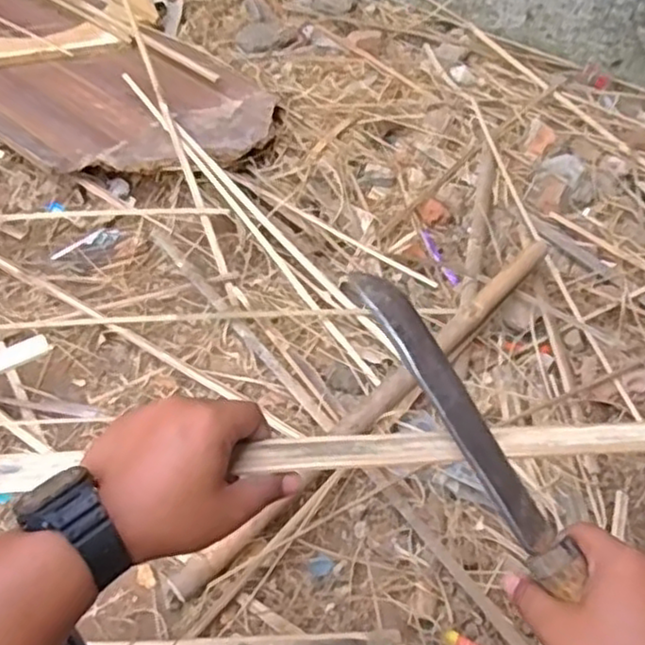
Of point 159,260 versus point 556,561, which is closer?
point 556,561

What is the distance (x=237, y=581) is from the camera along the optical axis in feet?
2.584

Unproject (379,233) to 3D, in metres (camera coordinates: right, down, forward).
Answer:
(0.096, -0.149, 1.144)

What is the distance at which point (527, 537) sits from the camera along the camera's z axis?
0.409 metres

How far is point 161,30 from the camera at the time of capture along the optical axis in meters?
1.403

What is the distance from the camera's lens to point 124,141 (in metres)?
1.179

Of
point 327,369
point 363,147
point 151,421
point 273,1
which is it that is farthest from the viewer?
point 273,1

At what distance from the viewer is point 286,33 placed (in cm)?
149.8

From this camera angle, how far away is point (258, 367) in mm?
994

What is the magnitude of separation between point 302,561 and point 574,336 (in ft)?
1.871

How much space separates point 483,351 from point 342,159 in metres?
0.459

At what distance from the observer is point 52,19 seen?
4.674 ft

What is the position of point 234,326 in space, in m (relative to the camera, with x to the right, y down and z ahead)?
(-0.134, 0.007, 1.027)

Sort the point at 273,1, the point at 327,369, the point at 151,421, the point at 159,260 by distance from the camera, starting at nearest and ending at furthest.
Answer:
the point at 151,421, the point at 327,369, the point at 159,260, the point at 273,1

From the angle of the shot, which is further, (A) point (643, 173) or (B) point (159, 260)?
(A) point (643, 173)

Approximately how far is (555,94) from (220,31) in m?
0.720

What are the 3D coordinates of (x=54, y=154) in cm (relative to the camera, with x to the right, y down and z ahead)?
(-45.0, -28.2, 114.6)

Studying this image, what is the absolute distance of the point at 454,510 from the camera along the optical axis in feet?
2.856

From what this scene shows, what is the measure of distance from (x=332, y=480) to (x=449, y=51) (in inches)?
41.58

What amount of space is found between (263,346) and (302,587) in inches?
13.93

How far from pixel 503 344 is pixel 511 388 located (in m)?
0.081

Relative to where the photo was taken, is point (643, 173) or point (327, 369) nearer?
point (327, 369)

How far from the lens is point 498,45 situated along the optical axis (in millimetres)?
1553
